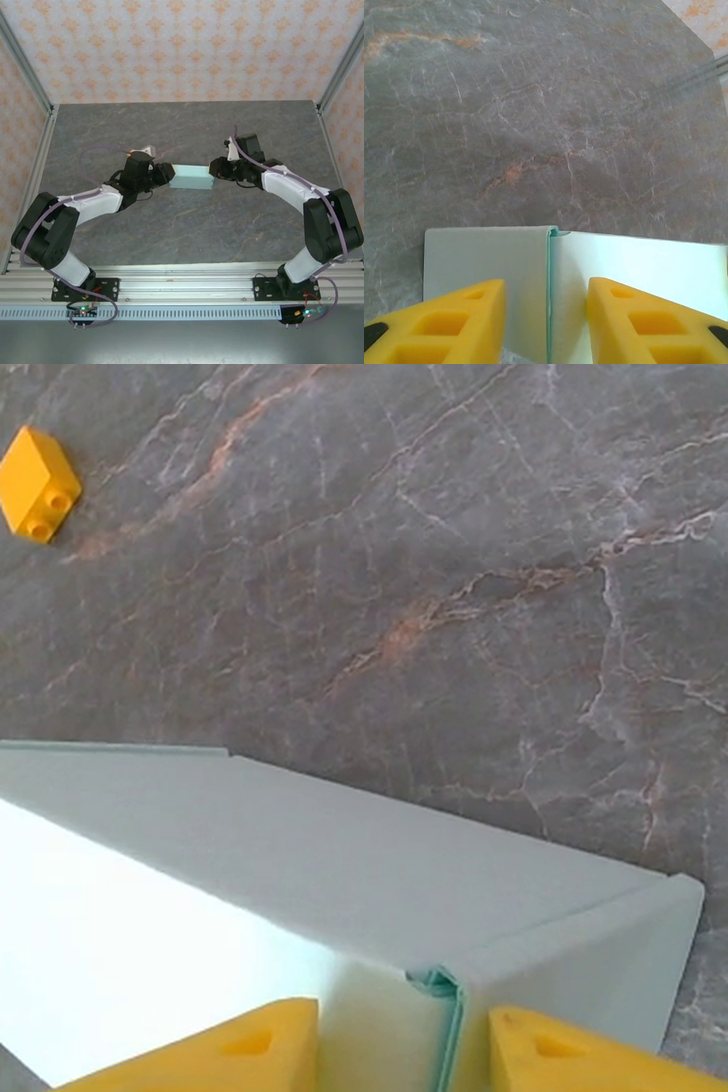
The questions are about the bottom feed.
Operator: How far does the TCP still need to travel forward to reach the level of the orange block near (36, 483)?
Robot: 26.7 centimetres
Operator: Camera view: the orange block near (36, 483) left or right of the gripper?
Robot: left
